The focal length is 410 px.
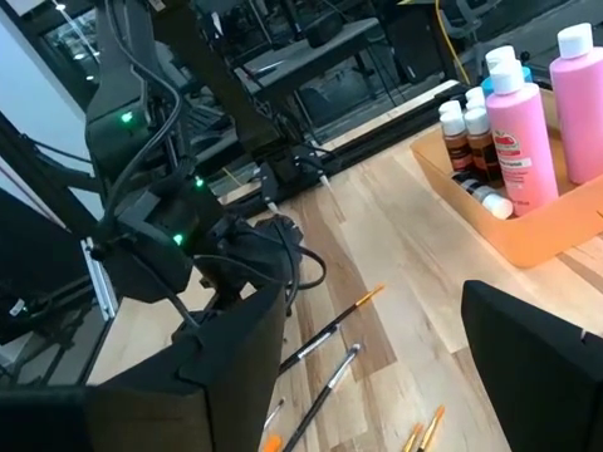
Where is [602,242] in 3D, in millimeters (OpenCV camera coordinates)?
(280, 16, 350)

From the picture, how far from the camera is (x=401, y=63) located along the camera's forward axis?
3413 mm

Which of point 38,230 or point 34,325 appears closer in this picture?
point 34,325

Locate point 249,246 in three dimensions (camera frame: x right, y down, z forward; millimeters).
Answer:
(-48, 19, 392)

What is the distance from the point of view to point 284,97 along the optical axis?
1075mm

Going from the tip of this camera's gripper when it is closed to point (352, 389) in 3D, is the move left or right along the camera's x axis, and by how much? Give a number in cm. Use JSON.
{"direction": "right", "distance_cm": 2.4}

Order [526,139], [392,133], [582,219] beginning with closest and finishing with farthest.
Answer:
[582,219] → [526,139] → [392,133]

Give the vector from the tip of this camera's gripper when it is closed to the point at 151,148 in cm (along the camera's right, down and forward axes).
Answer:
(-14.0, -8.0, 22.9)

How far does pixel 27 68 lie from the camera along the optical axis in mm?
3230

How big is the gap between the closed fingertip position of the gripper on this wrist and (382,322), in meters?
0.317

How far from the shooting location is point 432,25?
2276mm

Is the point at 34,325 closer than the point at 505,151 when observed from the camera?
No

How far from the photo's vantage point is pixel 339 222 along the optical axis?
1.987ft

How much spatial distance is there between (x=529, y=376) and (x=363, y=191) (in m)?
0.590

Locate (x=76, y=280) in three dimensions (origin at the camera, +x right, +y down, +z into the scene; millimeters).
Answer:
(-448, 109, 857)

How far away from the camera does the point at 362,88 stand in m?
3.694

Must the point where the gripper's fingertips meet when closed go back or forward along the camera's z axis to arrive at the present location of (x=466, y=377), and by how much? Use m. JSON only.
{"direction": "forward", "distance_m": 0.208}

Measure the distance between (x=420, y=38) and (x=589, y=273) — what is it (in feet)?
11.208

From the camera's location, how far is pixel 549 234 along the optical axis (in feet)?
1.140

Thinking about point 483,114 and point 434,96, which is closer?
point 483,114

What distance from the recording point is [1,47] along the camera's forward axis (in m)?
3.144

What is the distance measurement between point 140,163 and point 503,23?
3839mm

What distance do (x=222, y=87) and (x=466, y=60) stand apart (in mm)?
3048

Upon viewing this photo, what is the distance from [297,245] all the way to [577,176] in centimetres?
31.6

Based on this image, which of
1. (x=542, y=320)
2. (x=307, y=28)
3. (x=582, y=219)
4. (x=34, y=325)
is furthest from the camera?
(x=307, y=28)

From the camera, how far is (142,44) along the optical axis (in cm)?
38.9

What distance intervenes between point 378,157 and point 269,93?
455 mm
